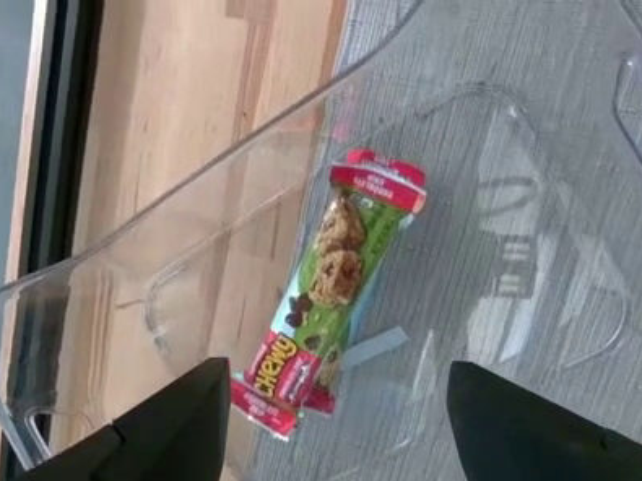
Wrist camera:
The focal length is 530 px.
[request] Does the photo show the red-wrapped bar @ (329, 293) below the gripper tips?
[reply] No.
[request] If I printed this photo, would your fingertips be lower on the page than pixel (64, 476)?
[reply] No.
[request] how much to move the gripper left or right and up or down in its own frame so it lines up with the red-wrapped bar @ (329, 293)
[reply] It's 0.1 inches to the right and 0.9 inches down in the gripper's frame.
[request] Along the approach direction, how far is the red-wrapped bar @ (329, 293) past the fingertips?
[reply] 5.0 inches more.
